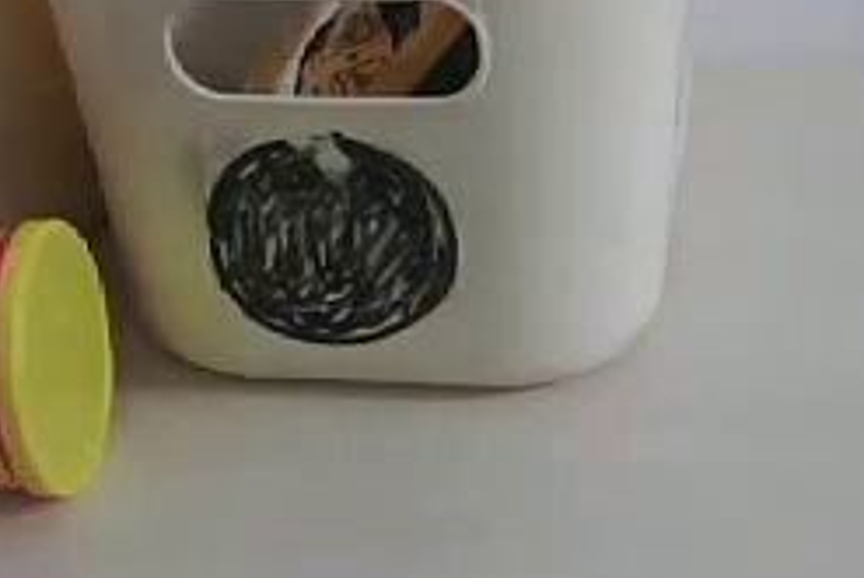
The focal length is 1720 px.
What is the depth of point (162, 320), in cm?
49.3
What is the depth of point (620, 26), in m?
0.42
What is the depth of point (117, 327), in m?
0.53
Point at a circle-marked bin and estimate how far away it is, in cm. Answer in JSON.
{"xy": [473, 236], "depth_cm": 45.1}
